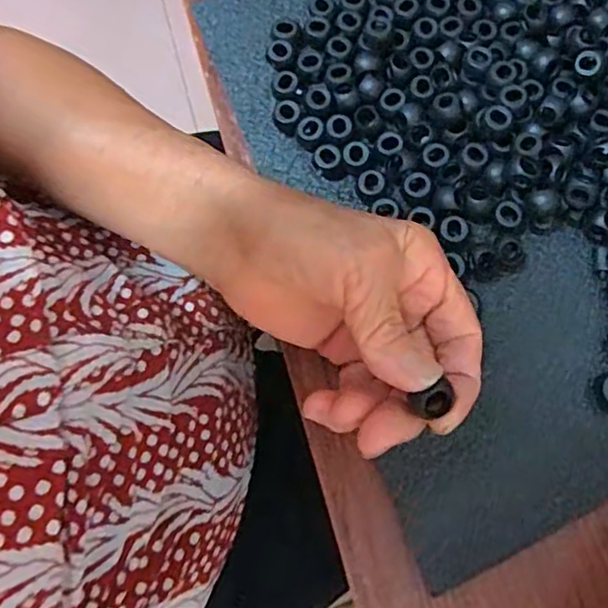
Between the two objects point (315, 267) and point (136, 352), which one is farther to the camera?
point (136, 352)

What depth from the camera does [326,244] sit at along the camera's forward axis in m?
0.230

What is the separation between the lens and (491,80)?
0.290 metres

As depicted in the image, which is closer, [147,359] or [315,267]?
[315,267]

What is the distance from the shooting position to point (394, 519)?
289mm

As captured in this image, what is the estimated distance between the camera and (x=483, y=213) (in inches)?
11.38

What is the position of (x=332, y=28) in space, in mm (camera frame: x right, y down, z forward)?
(15, -158, 318)

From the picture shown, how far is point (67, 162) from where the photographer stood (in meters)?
0.296

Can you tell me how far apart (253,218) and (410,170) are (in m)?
0.099

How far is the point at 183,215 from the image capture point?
263 millimetres

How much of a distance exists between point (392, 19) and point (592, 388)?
0.225m

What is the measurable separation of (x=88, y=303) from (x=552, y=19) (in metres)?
0.288

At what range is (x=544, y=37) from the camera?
0.294 metres

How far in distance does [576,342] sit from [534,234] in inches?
2.26

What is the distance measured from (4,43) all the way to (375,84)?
193 millimetres

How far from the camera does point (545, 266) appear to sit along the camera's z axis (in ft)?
0.952

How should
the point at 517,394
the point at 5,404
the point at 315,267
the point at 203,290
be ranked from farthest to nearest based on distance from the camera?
the point at 203,290, the point at 517,394, the point at 5,404, the point at 315,267

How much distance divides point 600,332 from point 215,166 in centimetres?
19.8

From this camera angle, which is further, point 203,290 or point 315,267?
point 203,290

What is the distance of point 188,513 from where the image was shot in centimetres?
34.3

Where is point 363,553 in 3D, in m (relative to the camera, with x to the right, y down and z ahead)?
(0.029, 0.107, 0.292)

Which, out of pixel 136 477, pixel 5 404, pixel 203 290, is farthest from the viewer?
pixel 203 290

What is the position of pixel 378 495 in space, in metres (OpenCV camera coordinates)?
(0.037, 0.084, 0.292)
